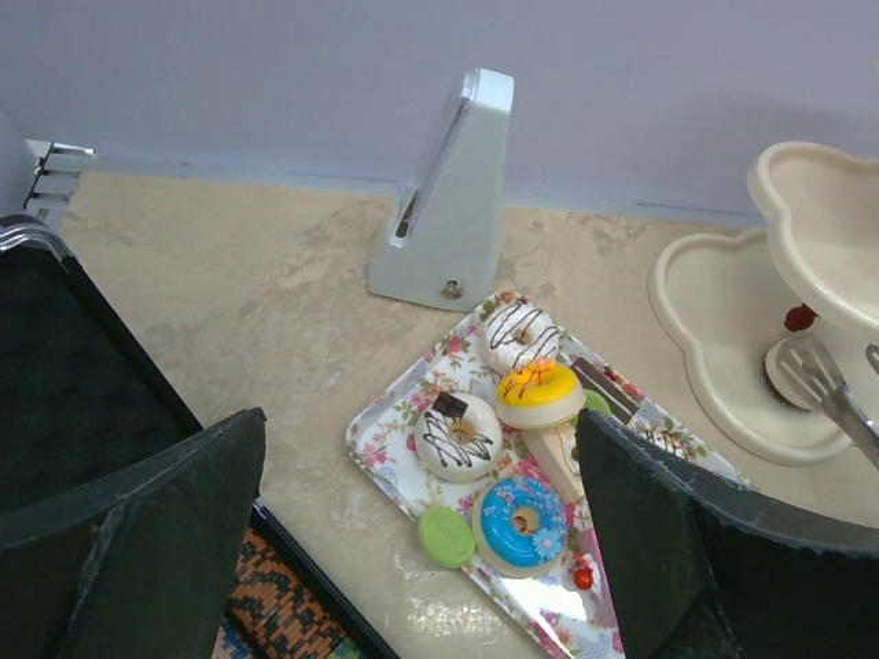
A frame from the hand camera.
Q: Grasp planning: width of the yellow donut near [541, 394]? I need it in centimeters. Round it. Digits only.
A: 6
Q: the blue donut near [511, 501] how wide
I need it in centimeters. Round it. Digits only.
A: 6
